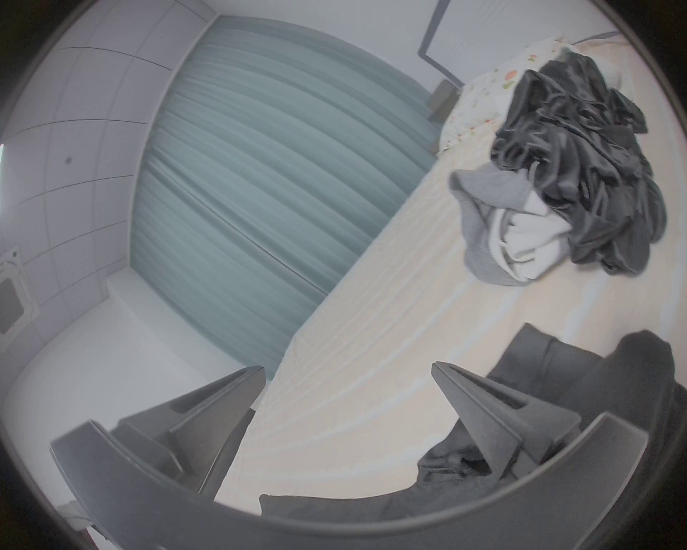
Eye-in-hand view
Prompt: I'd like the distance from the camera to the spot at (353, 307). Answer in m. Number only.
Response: 0.610

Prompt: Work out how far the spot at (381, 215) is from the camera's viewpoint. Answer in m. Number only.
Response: 1.261

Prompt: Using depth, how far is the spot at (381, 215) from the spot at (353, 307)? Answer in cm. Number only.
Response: 87.1

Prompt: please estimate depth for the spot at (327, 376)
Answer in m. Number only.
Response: 0.432

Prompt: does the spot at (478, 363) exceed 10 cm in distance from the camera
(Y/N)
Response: Y.

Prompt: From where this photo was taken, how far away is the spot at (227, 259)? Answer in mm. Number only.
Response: 1534

